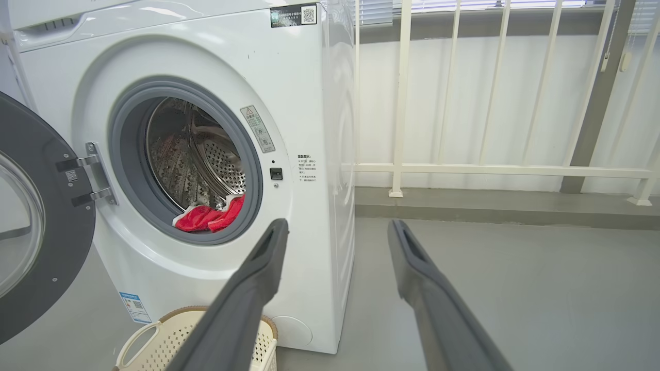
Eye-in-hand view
If you measured from the camera, how much farther would the point at (429, 89) be than the point at (163, 186)?

approx. 51.3 cm

Range to the point at (245, 74)?

approx. 37.3 cm

Work out how far the point at (544, 103) is from the camera's viewpoint.

approx. 105.2 cm

